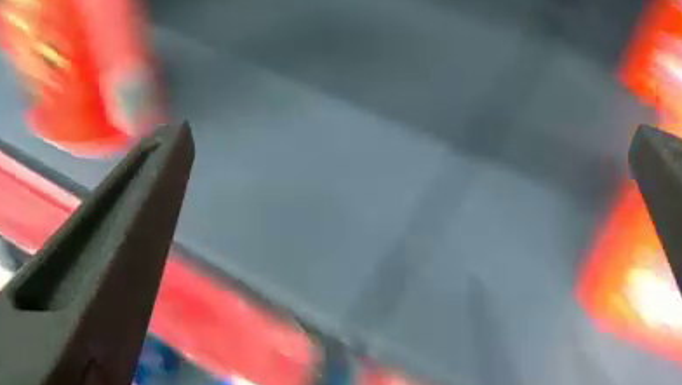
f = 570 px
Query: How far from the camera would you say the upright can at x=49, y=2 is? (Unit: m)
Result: Roughly 0.271 m
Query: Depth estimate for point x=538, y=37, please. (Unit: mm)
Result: Roughly 445 mm
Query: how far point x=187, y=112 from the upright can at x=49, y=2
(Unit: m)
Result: Roughly 0.101 m
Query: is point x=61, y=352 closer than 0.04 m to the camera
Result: No
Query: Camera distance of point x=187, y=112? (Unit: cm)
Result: Roughly 35.2 cm
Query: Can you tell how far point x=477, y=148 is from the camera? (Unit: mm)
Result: Roughly 345 mm
